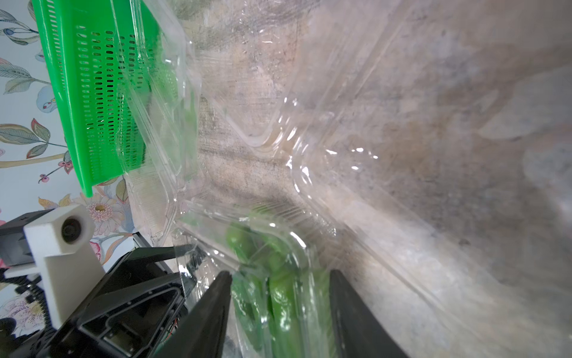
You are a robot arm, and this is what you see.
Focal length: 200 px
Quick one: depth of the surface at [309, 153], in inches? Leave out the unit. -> 5.6
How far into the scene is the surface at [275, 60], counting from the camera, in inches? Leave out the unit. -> 5.9
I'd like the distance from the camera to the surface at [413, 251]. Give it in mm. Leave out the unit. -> 111
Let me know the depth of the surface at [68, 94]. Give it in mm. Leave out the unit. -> 241
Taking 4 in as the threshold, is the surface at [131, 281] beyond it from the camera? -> Yes.
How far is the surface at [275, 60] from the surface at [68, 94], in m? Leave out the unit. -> 0.269
